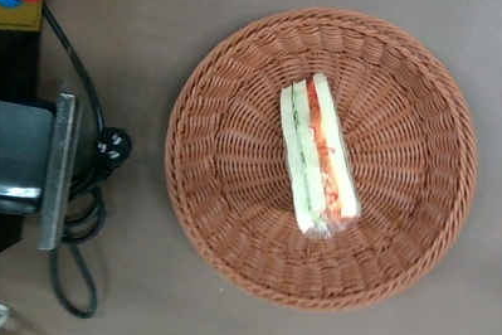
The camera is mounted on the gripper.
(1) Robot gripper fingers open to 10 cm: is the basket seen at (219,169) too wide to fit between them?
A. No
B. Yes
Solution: B. Yes
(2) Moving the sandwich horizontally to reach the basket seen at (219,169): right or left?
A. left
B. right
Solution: A. left
